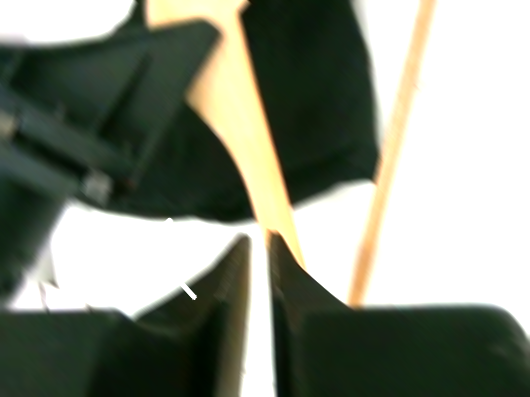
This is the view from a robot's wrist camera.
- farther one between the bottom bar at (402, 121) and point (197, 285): The bottom bar at (402, 121)
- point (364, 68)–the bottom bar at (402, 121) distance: 1.8 in
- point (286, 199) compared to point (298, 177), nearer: Point (286, 199)
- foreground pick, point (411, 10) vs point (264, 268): Point (411, 10)
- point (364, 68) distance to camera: 10.2 in
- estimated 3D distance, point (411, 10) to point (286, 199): 6.2 in
